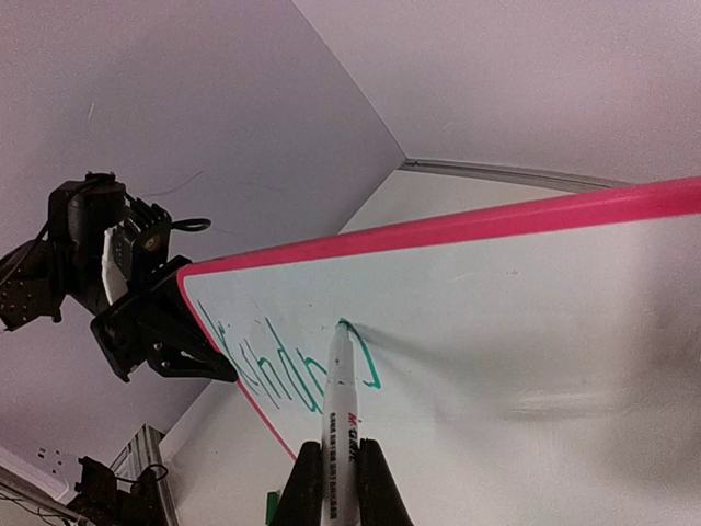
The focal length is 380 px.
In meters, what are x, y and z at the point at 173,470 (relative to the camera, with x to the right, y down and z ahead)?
(-0.286, 0.350, 0.531)

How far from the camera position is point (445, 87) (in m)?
0.517

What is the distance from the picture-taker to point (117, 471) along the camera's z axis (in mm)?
590

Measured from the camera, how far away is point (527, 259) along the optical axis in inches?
3.13

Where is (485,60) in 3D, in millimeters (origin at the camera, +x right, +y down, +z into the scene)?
(188, -266, 422)

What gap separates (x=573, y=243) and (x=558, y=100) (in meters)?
0.432

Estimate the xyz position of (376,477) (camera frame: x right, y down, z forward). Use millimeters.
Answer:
(7, 47, 74)

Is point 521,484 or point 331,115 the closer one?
point 521,484

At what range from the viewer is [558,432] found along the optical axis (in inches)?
3.88

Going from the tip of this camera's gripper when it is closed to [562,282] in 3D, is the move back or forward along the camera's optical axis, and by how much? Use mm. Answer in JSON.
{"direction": "back", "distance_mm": 18}

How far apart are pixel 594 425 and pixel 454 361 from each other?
0.050m

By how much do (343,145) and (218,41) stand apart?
295 millimetres

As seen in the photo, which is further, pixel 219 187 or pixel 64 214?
pixel 219 187

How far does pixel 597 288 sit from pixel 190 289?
21.2cm

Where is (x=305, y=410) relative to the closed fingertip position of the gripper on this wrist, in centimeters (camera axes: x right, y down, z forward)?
(-2.3, 3.2, 11.0)

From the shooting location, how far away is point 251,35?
543 mm

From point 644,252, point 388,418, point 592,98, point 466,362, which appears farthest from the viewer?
point 592,98

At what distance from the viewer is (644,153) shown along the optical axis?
33.7cm

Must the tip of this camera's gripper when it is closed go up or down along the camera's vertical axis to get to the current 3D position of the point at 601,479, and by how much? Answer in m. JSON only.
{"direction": "down", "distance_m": 0.024}

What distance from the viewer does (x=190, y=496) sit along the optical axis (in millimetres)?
469

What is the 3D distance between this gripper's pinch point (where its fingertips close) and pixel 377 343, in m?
0.045

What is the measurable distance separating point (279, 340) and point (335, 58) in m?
0.612

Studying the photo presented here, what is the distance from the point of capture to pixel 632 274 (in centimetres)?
6.4

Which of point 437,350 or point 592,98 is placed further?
point 592,98

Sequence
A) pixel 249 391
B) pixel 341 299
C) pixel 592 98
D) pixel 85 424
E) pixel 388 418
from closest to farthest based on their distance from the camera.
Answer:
pixel 341 299 → pixel 388 418 → pixel 249 391 → pixel 592 98 → pixel 85 424

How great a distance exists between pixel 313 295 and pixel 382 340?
3.1 cm

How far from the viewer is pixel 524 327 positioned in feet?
0.292
